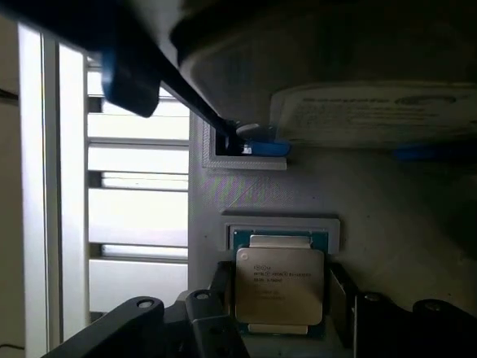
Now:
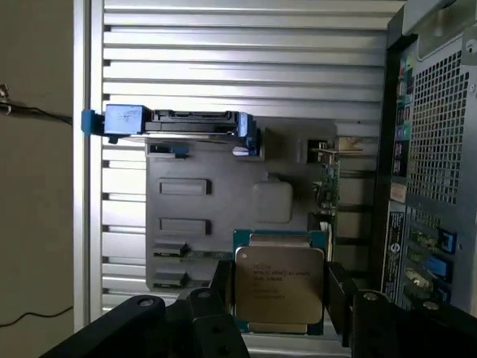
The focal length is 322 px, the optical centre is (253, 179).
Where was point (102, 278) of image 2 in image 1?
out of view
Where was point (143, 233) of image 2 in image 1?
hidden
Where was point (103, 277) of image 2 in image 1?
out of view
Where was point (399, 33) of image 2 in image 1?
out of view
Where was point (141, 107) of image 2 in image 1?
out of view
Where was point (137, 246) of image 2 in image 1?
hidden
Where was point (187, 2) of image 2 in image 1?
out of view
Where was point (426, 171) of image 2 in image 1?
out of view
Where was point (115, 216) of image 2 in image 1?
[119, 292]
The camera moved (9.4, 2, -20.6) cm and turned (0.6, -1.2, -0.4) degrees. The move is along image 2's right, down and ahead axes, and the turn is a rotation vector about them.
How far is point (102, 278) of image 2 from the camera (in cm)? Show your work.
Match in image 1: out of view, so can't triangulate
Depth by eye ≈ 38.7 cm
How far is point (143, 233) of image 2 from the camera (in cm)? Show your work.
Match in image 1: hidden, so can't triangulate
Depth by eye ≈ 38.0 cm
